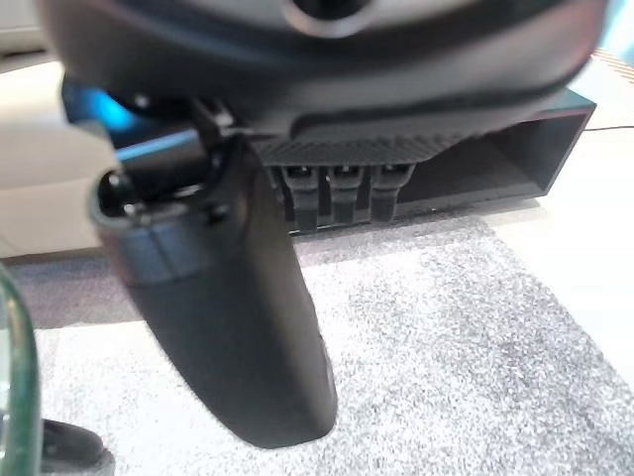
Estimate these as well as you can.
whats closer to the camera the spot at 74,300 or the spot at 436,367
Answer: The spot at 436,367.
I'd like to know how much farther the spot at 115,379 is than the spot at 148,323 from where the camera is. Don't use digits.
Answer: Thirty-eight centimetres.
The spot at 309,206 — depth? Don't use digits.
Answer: Fourteen centimetres.
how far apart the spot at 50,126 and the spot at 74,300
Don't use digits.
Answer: Thirty-two centimetres.
